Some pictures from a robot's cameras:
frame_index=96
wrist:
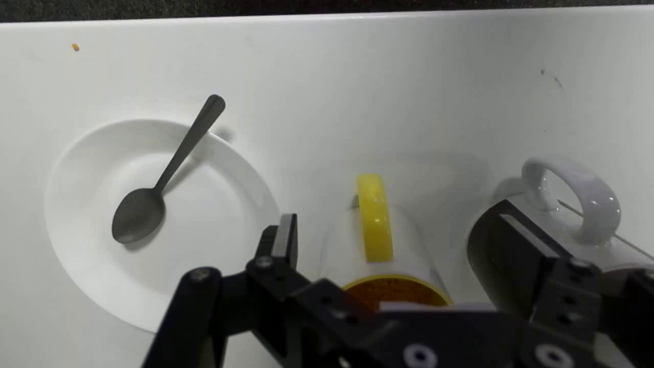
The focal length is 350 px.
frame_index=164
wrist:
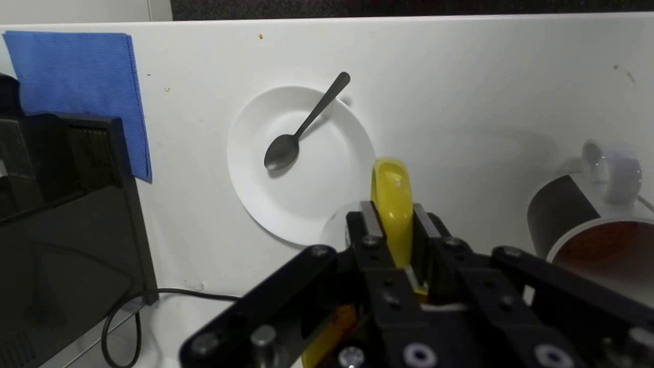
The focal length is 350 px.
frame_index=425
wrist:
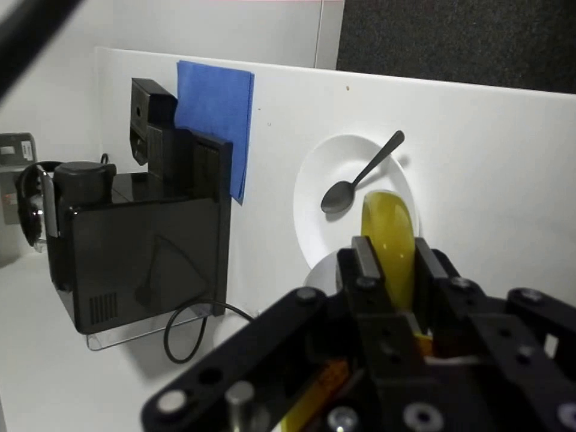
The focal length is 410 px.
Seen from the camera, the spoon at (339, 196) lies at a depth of 0.458 metres.
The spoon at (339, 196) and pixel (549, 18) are 1.013 metres apart.
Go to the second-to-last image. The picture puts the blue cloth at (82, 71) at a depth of 0.481 metres.
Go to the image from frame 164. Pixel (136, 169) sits 0.508 metres from the camera.
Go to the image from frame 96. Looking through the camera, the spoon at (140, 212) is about 0.264 metres away.
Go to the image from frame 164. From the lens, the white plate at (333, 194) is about 0.399 metres away.
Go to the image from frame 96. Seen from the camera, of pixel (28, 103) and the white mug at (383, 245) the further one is pixel (28, 103).
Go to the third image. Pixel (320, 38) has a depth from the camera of 1.592 metres.
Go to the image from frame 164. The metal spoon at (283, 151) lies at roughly 0.390 metres from the camera.
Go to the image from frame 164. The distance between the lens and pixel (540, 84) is 0.296 metres.
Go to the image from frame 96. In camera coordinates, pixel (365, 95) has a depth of 0.243 metres.
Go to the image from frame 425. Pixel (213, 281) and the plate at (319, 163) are 0.333 metres apart.
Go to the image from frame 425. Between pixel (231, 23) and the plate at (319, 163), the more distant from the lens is pixel (231, 23).
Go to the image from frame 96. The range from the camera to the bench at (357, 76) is 0.239 metres.
